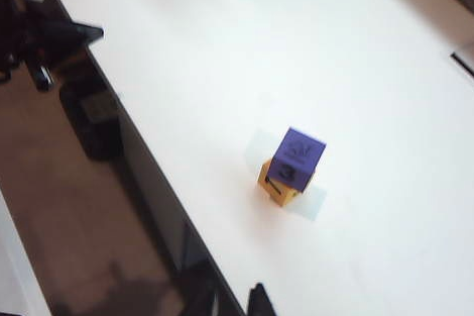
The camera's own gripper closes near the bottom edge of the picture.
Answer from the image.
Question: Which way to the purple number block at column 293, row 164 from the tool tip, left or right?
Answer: Right

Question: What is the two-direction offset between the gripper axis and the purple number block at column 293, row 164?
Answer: 2 centimetres to the right / 24 centimetres down

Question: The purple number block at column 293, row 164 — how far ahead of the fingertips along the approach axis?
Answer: 37 centimetres

